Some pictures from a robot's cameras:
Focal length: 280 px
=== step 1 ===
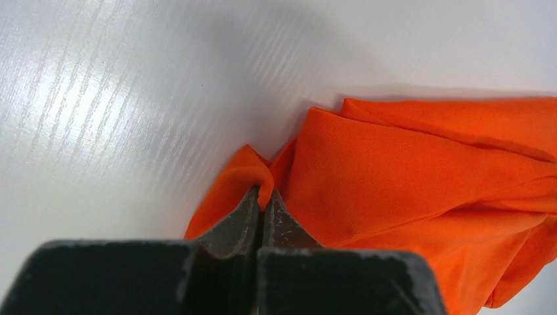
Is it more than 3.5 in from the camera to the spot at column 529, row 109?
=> Yes.
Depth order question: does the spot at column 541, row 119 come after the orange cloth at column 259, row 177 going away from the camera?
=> Yes.
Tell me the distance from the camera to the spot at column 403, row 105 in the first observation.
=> 7.1 in.
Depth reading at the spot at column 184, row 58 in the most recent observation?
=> 5.3 in.
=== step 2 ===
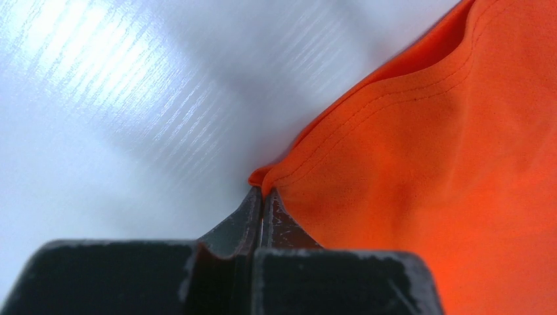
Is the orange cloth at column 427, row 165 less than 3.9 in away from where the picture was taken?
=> No.
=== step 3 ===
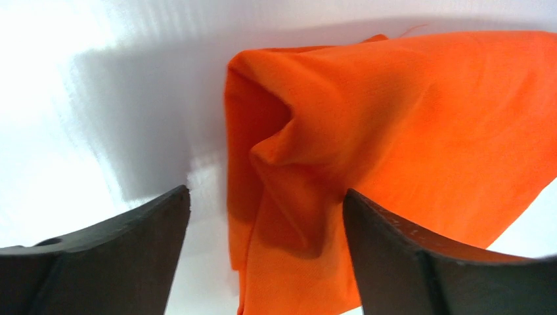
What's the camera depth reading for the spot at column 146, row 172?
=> 5.4 in.
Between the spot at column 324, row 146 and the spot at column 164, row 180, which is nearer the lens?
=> The spot at column 324, row 146.
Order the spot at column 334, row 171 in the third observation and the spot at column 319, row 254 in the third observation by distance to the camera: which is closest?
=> The spot at column 334, row 171 in the third observation.
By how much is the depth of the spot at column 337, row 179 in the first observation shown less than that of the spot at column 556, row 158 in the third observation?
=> 1.6 in.
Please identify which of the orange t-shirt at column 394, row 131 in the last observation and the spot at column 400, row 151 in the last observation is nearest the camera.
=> The orange t-shirt at column 394, row 131 in the last observation.
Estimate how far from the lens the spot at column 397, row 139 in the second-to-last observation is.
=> 5.7 in.
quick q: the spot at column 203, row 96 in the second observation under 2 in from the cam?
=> No.
